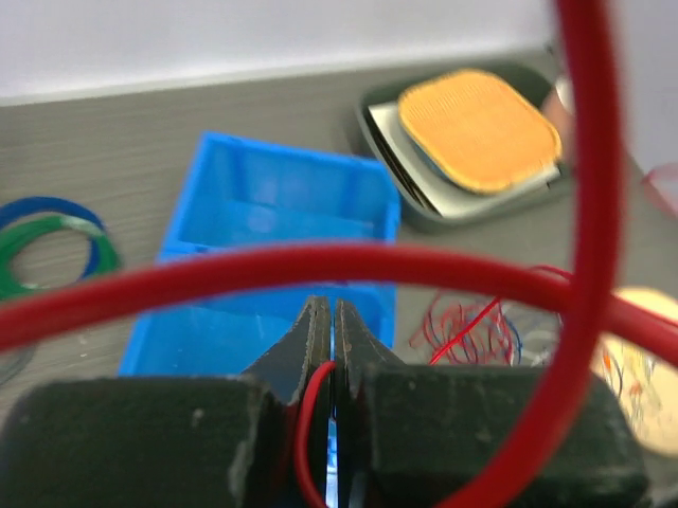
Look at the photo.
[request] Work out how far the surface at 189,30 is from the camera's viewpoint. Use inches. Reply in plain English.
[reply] From where the picture was taken, the surface at 189,30 is about 23 inches away.
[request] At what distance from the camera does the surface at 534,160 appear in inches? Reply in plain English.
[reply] In camera coordinates, the surface at 534,160 has a depth of 22 inches.
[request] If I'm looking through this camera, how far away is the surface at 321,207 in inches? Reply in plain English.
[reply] In camera coordinates, the surface at 321,207 has a depth of 21 inches.
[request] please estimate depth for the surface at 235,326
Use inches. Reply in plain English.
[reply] Seen from the camera, the surface at 235,326 lies at a depth of 18 inches.
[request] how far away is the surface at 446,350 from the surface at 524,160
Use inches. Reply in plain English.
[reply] Measured in 3D, the distance from the surface at 524,160 to the surface at 446,350 is 11 inches.
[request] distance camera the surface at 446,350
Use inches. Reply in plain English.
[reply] The distance between the lens and the surface at 446,350 is 19 inches.
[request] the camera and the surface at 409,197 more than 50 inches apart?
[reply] No.
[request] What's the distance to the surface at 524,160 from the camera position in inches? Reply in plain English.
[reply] Relative to the camera, the surface at 524,160 sits at a depth of 22 inches.
